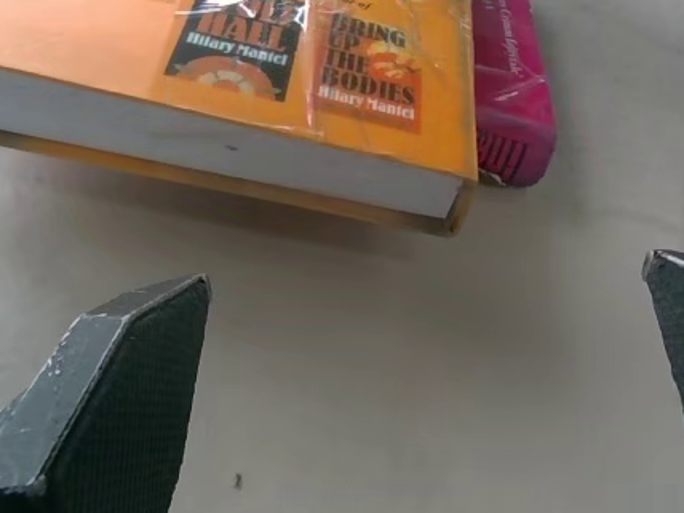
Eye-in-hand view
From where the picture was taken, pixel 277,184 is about 0.172 metres away.
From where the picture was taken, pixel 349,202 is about 0.175 metres away.
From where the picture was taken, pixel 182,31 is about 0.167 metres away.
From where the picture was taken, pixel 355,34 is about 0.181 metres away.
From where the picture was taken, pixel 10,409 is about 0.065 metres away.
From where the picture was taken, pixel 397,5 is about 0.193 metres away.
